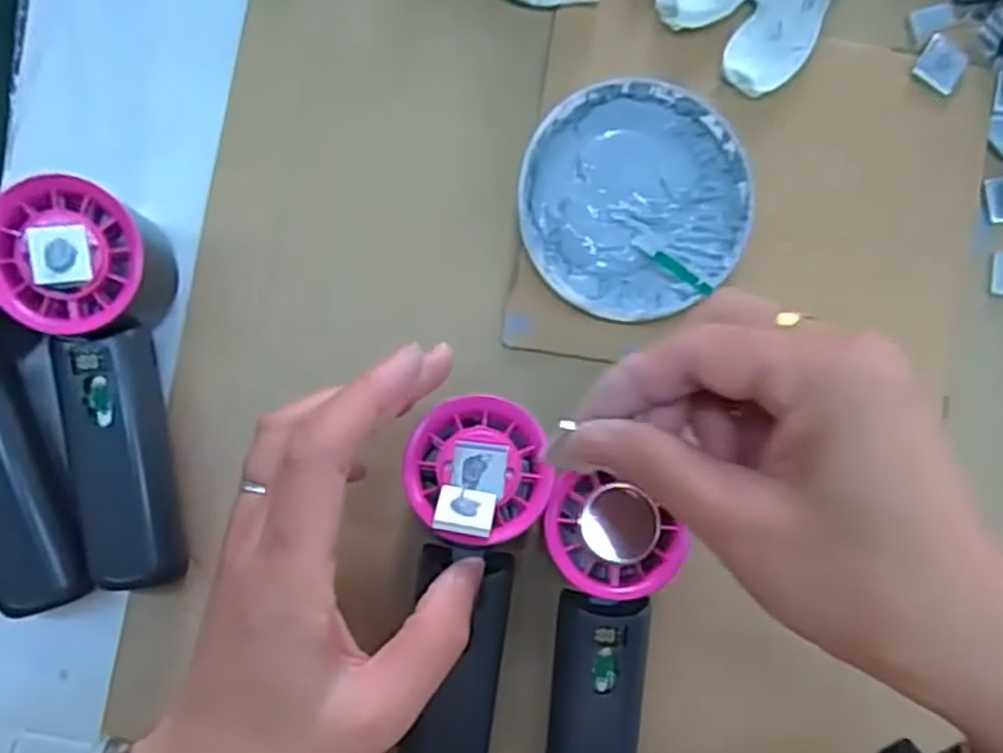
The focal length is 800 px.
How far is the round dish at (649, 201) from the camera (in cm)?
35.4
